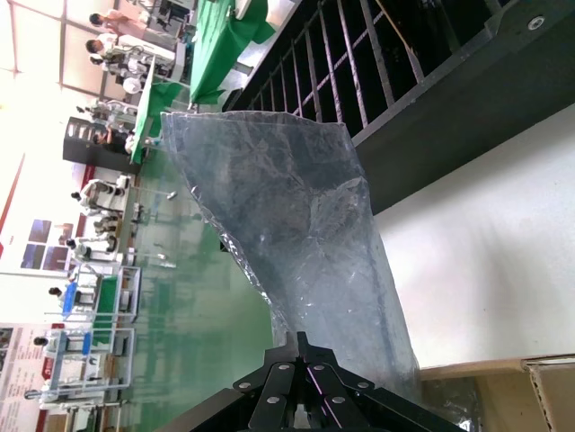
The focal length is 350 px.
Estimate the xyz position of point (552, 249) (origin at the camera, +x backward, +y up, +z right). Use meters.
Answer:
(-0.336, -0.034, 0.258)

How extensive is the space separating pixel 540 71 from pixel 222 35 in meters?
1.568

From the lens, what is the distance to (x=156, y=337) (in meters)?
5.113

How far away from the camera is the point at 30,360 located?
21.538ft

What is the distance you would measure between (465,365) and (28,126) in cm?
939.6

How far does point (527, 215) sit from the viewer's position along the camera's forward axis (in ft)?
1.181

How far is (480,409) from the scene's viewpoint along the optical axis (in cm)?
35.5

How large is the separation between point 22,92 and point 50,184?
195.8 centimetres

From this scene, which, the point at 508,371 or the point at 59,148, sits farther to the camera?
the point at 59,148

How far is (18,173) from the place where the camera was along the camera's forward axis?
7.372m

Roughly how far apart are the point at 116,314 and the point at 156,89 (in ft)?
13.284

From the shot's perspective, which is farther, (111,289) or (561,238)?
(111,289)

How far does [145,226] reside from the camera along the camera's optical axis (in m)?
7.242

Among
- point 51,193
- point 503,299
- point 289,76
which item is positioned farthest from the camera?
point 51,193

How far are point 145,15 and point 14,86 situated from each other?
3590 mm

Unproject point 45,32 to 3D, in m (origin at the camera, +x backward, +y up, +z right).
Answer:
(-6.555, 3.405, -4.507)

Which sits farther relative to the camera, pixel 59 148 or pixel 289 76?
pixel 59 148

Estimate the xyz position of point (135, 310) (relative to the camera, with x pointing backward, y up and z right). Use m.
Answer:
(-6.553, -1.787, -2.799)

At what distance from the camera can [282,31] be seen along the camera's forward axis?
1.981 ft

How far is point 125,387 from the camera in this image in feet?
18.965

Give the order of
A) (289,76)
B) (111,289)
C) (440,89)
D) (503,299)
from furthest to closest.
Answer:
1. (111,289)
2. (289,76)
3. (503,299)
4. (440,89)

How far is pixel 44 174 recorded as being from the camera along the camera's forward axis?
7.585 m

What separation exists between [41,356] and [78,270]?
1.814 metres
